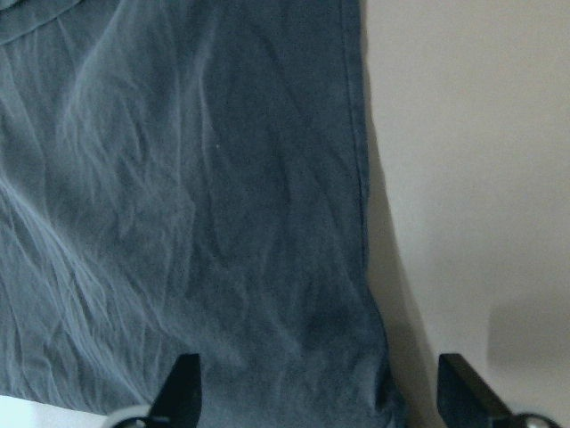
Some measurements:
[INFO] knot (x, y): Not in frame
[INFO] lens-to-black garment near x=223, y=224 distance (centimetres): 19.0
